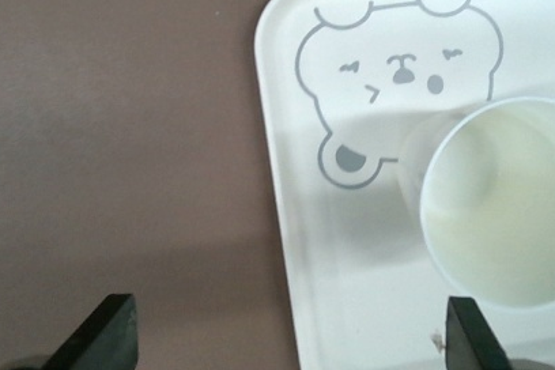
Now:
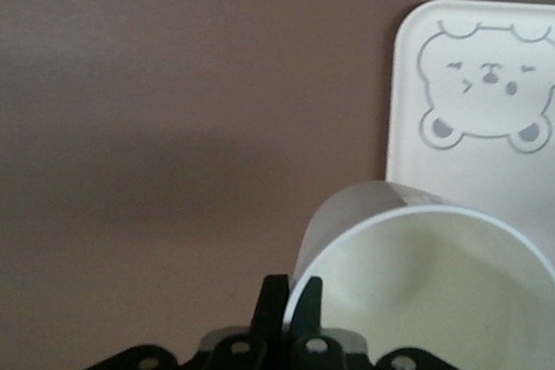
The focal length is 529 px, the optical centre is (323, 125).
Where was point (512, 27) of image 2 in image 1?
[418, 0]
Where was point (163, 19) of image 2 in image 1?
out of view
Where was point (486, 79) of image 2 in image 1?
[397, 78]
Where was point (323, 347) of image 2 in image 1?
on the gripper
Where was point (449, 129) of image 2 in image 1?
[360, 159]
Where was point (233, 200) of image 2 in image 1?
[76, 316]
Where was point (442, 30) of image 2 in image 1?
[322, 21]
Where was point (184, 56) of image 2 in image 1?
out of view
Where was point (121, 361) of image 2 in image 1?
on the gripper
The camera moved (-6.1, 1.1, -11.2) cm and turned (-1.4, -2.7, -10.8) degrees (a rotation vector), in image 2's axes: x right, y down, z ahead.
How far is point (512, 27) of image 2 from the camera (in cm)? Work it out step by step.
Same point in image 1: (418, 0)
Lens distortion: small
Corrected for the turn = (418, 0) rotated by (1.4, 2.7, 10.8) degrees = (468, 8)
Shift in x = 468 - 512 = -44 px
Pixels from centre = 468 - 323 = 145 px
Depth = (focal length * move right - pixels from centre * move ahead) / shift = (529 * (-6.1) - 145 * (-11.2)) / (-44) = (-3226.9 - (-1624)) / (-44) = -1602.9 / (-44) = 36.4 cm
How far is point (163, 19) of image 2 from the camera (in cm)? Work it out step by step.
Same point in image 1: out of view, so can't triangulate
Depth by eye ~ 36.5 cm
